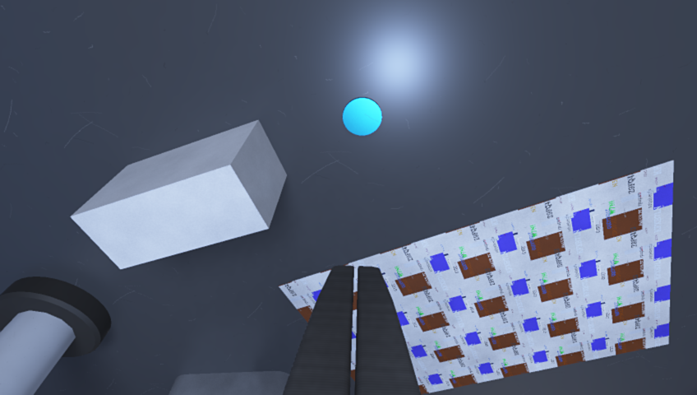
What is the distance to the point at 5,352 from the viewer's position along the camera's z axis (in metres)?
0.28

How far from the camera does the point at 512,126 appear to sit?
0.735 feet

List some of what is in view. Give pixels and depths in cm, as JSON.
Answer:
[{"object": "block", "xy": [186, 197], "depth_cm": 18.9}, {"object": "coin", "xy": [362, 116], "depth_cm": 22.1}]

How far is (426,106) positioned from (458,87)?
0.068ft

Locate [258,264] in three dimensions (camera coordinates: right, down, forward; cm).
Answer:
(-7.4, 5.5, 29.6)

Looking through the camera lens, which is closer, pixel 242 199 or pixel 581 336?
pixel 242 199

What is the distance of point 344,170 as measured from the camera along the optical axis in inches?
9.65

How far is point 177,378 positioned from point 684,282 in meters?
0.48

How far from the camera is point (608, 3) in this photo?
0.19 metres

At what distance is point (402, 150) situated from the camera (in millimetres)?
235

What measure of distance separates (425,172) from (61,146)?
0.800 feet

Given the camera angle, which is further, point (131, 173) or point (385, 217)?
point (385, 217)

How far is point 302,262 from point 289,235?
29 mm

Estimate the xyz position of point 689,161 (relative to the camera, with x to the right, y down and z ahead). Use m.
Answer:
(0.220, -0.023, 0.234)

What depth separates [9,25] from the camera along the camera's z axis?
20.1 cm

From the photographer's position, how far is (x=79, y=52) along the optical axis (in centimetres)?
20.7

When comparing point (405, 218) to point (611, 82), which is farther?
point (405, 218)

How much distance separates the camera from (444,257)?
285 millimetres
